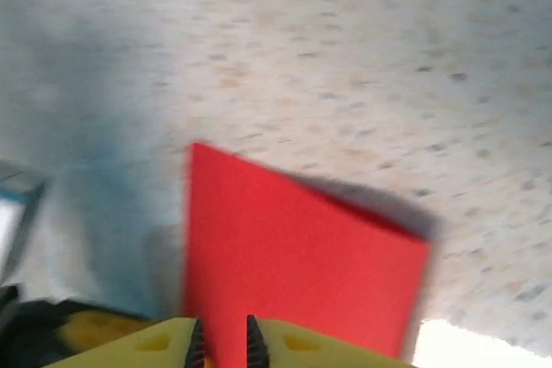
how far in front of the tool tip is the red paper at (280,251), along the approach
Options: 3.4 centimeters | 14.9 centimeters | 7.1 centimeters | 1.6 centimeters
7.1 centimeters
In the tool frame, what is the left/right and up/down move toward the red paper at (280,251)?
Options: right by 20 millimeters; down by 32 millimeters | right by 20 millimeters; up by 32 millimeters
right by 20 millimeters; down by 32 millimeters
